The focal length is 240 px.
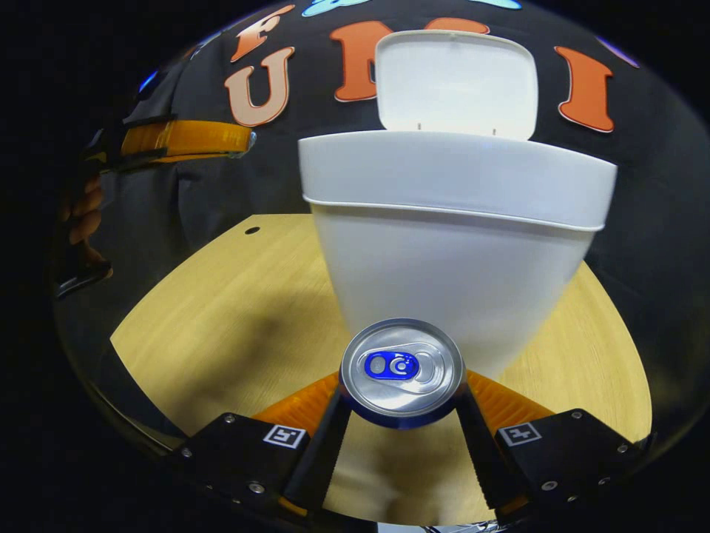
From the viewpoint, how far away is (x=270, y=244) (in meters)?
0.620

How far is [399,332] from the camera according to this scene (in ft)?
0.391

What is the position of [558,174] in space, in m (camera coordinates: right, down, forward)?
(0.095, -0.054, 0.074)

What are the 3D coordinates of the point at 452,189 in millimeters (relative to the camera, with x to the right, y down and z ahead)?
(47, -44, 105)

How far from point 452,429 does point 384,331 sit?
0.199m

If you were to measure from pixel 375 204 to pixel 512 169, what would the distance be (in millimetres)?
77

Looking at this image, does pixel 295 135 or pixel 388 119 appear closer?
pixel 388 119

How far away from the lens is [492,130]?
19.6cm

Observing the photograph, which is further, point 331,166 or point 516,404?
point 331,166

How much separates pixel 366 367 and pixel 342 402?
0.030 metres

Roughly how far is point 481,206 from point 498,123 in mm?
200

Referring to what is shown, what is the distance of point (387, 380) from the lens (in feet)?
0.334

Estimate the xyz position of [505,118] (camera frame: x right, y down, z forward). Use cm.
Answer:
(15.9, -20.0, 17.7)

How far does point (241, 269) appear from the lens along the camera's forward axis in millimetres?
531

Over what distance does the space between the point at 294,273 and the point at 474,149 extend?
1.473 feet

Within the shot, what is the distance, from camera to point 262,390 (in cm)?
26.4

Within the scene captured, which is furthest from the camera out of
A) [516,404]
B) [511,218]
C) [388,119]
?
[388,119]

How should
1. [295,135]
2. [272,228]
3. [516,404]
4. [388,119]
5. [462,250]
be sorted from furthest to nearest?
1. [272,228]
2. [295,135]
3. [388,119]
4. [462,250]
5. [516,404]

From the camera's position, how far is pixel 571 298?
0.971 feet

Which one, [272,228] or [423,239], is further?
[272,228]

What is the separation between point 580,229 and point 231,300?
20.82 inches

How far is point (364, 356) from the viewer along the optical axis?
4.45 inches

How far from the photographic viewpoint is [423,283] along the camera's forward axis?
15.5cm
